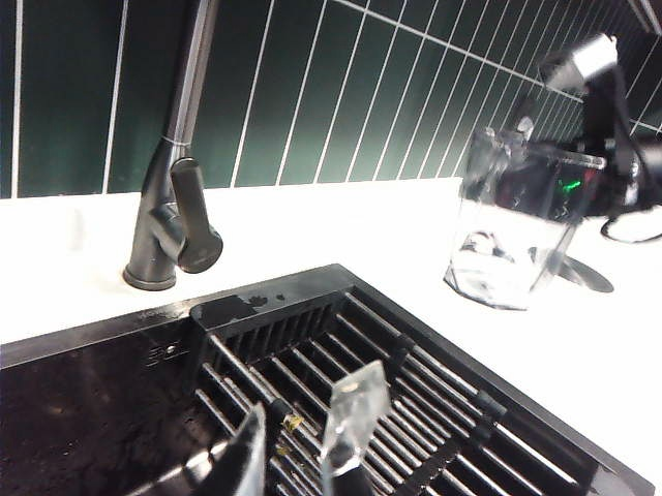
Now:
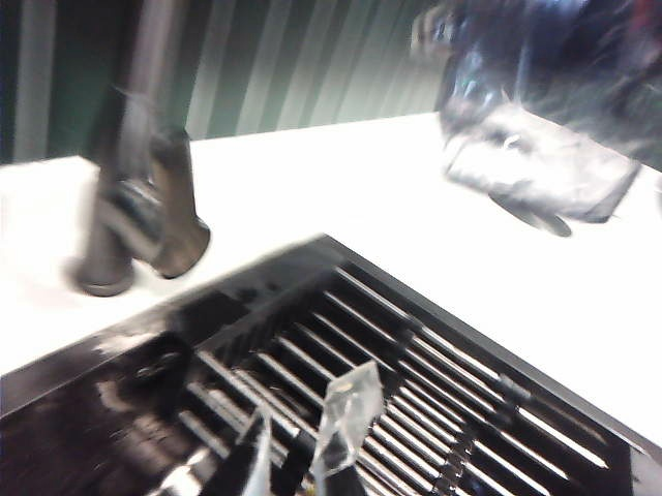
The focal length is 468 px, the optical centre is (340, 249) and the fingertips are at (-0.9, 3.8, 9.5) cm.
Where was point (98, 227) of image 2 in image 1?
[148, 237]
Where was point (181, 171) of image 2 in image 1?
[193, 189]
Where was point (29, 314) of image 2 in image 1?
[92, 295]
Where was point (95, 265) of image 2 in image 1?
[143, 265]
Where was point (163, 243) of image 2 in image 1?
[183, 245]
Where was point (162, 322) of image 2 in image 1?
[185, 310]
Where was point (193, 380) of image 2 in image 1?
[207, 360]
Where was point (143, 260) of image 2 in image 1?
[174, 263]
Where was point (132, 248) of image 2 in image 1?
[167, 251]
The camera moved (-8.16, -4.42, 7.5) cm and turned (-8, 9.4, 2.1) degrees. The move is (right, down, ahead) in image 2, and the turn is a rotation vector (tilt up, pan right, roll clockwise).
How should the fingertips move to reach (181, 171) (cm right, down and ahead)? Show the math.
Match in image 1: (193, 189)
Lens distortion: small
Corrected for the turn = (193, 189) rotated by (8, -9.4, -2.1) degrees = (94, 122)
Disparity in x = 94 - 181 = -87 px
Pixels from centre = 94 - 340 = -246 px
Depth = (focal length * move right - pixels from centre * move ahead) / disparity = (468 * (-8.16) - (-246) * 7.5) / (-87) = (-3818.88 - (-1845)) / (-87) = -1973.88 / (-87) = 22.7 cm
Right of the camera = (x - centre x) * depth / focal length = (181 - 340) * 22.7 / 468 = -7.7 cm
Down from the camera = (y - centre y) * depth / focal length = (171 - 249) * 22.7 / 468 = -3.8 cm
Offset = (right, down, depth) - fingertips = (-7.7, -3.8, 22.7) - (-0.9, 3.8, 9.5) = (-6.8, -7.6, 13.2) cm
Between the fingers? no
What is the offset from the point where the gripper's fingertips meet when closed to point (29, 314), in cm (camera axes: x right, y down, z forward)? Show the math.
Match in image 1: (92, 295)
Lens distortion: small
Corrected for the turn = (92, 295) rotated by (8, -9.4, -2.1) degrees = (-14, 242)
Disparity in y = 242 - 314 = -72 px
Pixels from centre = 242 - 249 = -7 px
Depth = (focal length * move down - pixels from centre * move ahead) / disparity = (468 * (-4.42) - (-7) * 7.5) / (-72) = (-2068.56 - (-52.5)) / (-72) = -2016.06 / (-72) = 28.0 cm
Right of the camera ≈ -18.4 cm
Down from the camera ≈ 3.9 cm
Offset = (right, down, depth) - fingertips = (-18.4, 3.9, 28.0) - (-0.9, 3.8, 9.5) = (-17.5, 0.1, 18.5) cm
Between the fingers? no
